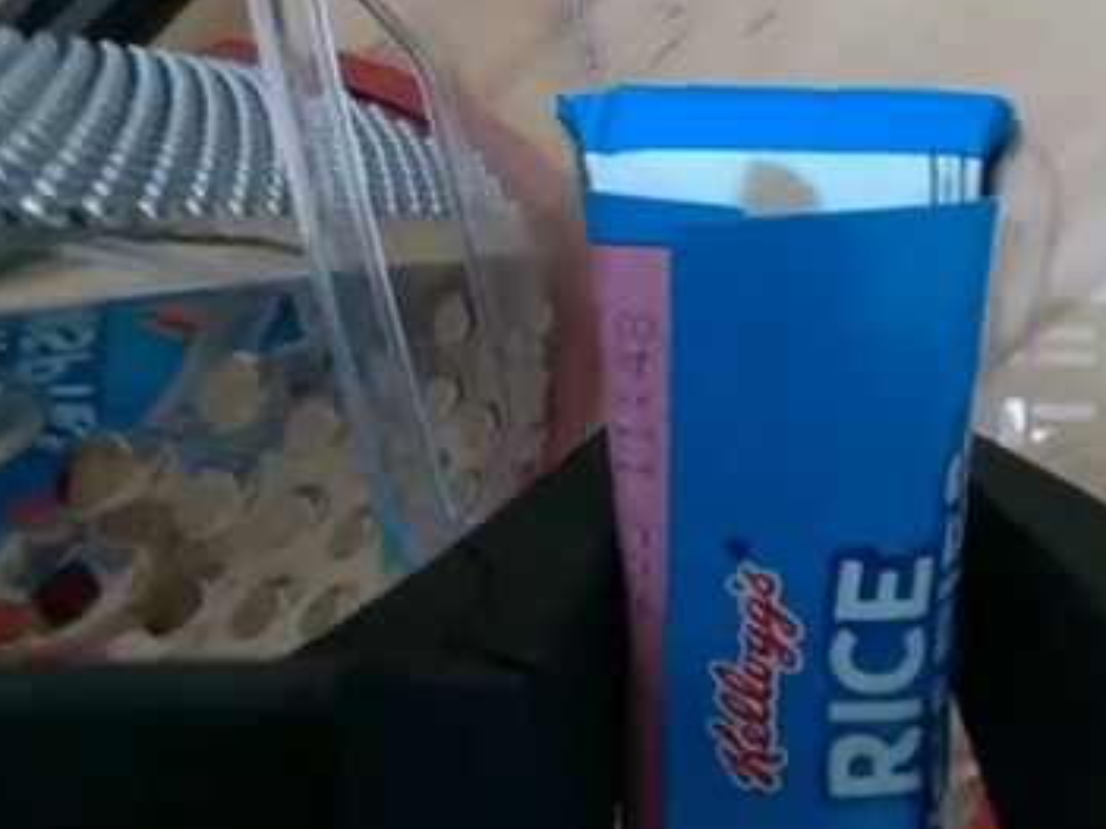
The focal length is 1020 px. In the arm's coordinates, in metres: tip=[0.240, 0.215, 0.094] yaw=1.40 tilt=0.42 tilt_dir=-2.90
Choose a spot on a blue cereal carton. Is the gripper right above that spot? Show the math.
Blue cereal carton: at (789, 442)
Going straight down, the gripper lands at: (789, 470)
Gap right in the picture ~ 0.004 m
Gap up in the picture ~ 0.008 m
Picture right, in the arm's axes = (cos(yaw), sin(yaw)) = (cos(1.40), sin(1.40)) = (0.170, 0.985)
Picture up, in the arm's axes = (-sin(yaw), cos(yaw)) = (-0.985, 0.170)
Move = gap right * picture right + gap up * picture up = 0.004 * (0.170, 0.985) + 0.008 * (-0.985, 0.170) = (-0.007, 0.005) m
Goal = tip + move = (0.240, 0.215) + (-0.007, 0.005) = (0.233, 0.220) m
Length of the move = sqrt((-0.007)**2 + 0.005**2) = 0.009 m
Lined up (within 0.02 m)? 0.009 < 0.02, so yes
